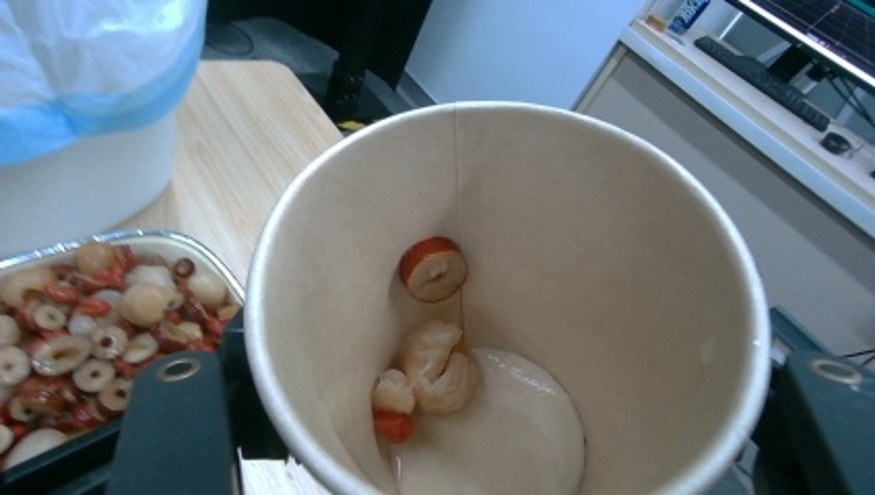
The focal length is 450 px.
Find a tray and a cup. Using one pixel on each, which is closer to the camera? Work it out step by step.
Tray: at (155, 240), depth ≈ 26.3 cm
Cup: at (620, 256), depth ≈ 10.6 cm
Comparison: 10.6 < 26.3
Answer: cup
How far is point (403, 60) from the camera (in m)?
1.63
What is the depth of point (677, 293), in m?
0.09
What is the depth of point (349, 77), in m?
1.69
